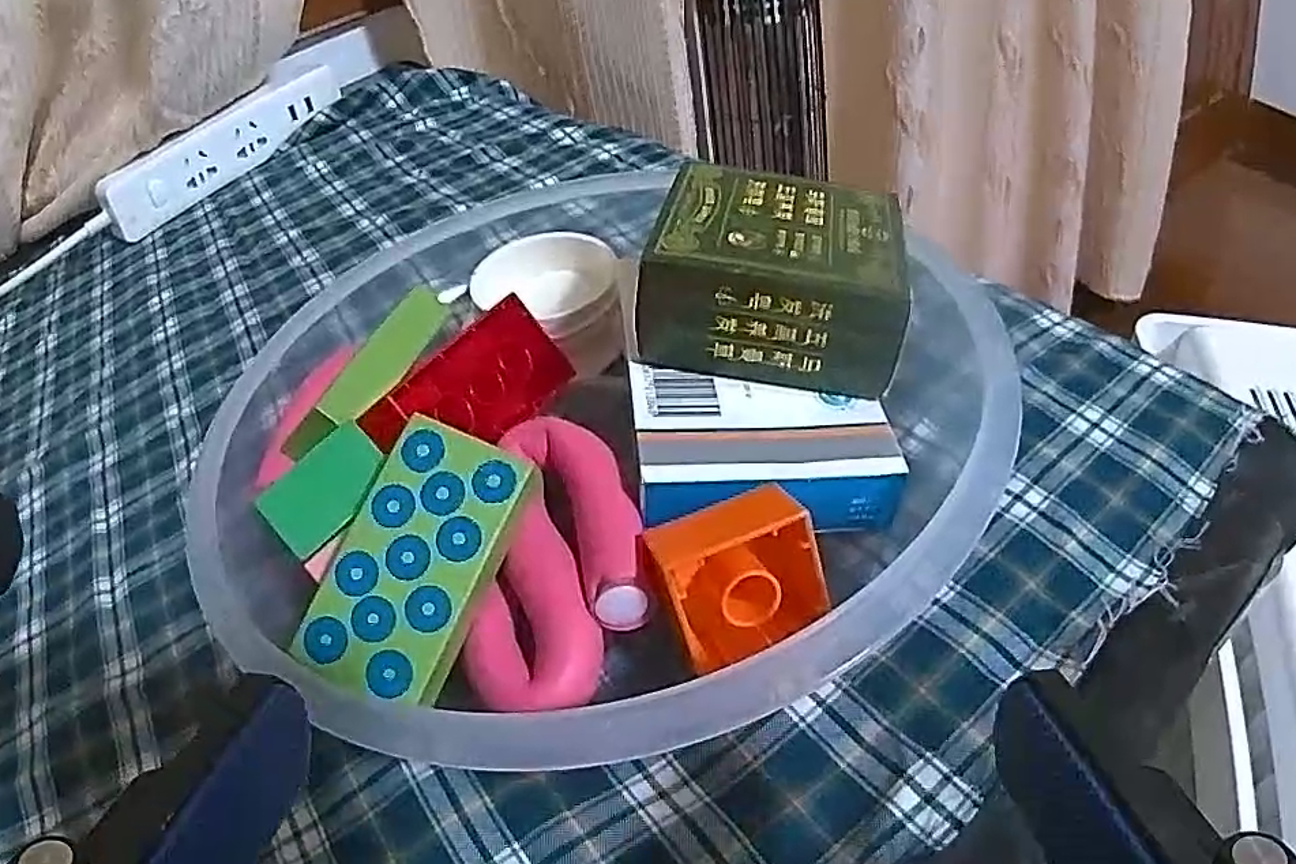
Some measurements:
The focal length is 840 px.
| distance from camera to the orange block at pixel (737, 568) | 16.8 cm |
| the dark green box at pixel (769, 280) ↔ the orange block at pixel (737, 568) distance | 6.9 cm |
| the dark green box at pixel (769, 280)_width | 6.4 cm |
